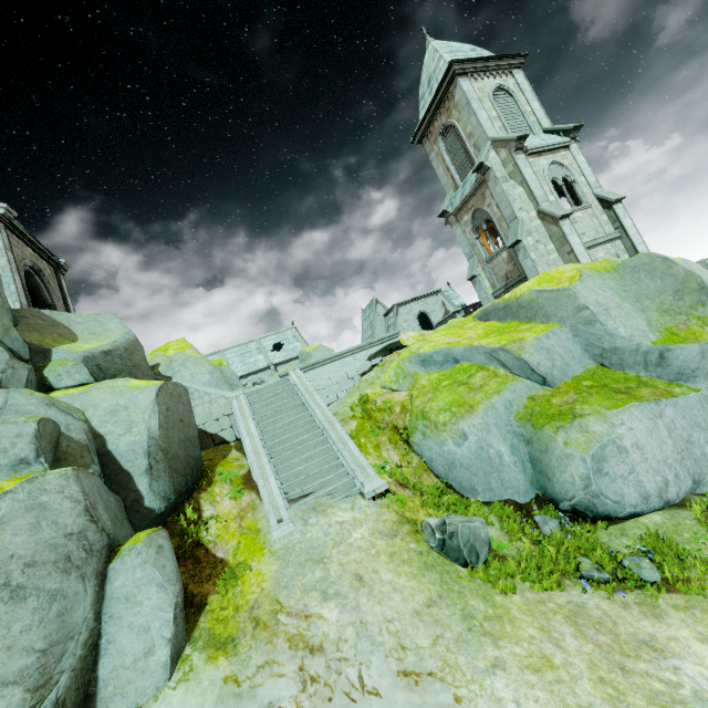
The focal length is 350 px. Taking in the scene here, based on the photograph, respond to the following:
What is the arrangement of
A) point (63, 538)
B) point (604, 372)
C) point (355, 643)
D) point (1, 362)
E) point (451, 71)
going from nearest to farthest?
point (63, 538), point (355, 643), point (1, 362), point (604, 372), point (451, 71)

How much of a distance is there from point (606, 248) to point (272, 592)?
72.1 ft

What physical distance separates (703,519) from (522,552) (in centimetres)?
455

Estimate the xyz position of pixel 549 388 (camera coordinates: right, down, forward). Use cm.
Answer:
(622, 111, 1128)

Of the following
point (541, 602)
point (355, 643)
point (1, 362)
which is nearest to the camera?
point (355, 643)

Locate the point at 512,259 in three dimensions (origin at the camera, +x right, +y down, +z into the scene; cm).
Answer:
(914, -545, 2039)

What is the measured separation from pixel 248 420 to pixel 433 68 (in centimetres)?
2491

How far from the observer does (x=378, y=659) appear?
5.88 m

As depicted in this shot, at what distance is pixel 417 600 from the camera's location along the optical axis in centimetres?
684

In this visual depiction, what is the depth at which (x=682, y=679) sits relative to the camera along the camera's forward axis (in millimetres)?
5598

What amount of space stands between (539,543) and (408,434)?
4.52 metres

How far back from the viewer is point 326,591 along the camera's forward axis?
279 inches

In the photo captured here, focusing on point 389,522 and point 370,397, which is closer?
point 389,522

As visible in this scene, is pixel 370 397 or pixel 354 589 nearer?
pixel 354 589

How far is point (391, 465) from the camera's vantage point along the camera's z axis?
11.2m

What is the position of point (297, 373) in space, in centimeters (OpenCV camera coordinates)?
(-246, 83, 1527)

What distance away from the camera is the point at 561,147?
19.9 meters

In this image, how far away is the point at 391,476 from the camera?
10.3 metres

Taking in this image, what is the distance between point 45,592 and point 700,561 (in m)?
12.0

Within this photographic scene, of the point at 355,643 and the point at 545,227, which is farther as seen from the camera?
the point at 545,227

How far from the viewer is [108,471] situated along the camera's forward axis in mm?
8219

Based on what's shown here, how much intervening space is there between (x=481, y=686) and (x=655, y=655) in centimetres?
320

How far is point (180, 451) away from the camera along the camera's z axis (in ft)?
31.7
